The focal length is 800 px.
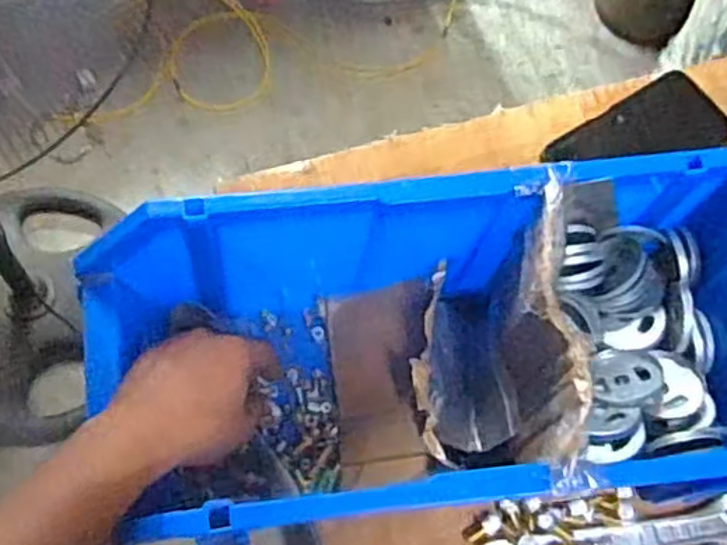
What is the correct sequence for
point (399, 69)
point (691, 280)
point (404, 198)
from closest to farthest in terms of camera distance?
point (404, 198) < point (691, 280) < point (399, 69)

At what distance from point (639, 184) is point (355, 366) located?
0.238 m

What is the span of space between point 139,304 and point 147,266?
3.7cm

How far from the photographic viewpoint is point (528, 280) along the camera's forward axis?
19.65 inches

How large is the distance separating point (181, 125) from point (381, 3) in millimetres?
527

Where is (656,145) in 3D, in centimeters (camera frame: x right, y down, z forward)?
(25.3, -11.1, 73.0)

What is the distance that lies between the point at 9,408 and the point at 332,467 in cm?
100.8

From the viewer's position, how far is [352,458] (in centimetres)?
58.6

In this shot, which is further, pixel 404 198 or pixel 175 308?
pixel 175 308

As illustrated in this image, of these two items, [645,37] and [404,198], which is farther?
[645,37]

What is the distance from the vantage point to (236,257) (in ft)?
1.846

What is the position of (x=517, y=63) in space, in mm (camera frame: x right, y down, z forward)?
(330, -453, 1785)

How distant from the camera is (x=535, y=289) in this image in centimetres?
48.9

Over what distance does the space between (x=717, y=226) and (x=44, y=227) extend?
4.315ft

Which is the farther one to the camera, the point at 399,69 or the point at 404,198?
the point at 399,69

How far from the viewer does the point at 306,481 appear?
578 mm

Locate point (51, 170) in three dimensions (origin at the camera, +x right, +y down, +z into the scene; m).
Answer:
(-0.625, -0.205, 1.546)

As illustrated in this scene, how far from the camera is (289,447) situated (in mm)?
590

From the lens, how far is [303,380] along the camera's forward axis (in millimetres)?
617

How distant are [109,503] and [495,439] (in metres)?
0.279

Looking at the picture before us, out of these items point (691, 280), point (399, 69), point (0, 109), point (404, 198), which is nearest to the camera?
point (404, 198)

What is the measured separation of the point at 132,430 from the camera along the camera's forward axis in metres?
0.441

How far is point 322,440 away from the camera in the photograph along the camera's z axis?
595 mm
